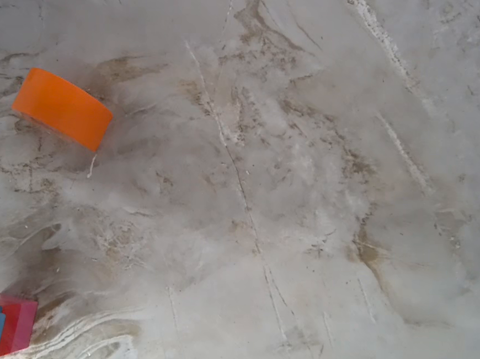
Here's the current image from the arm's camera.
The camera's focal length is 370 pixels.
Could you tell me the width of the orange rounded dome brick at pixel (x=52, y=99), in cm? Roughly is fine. 3
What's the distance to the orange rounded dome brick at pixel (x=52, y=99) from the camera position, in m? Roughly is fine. 0.26
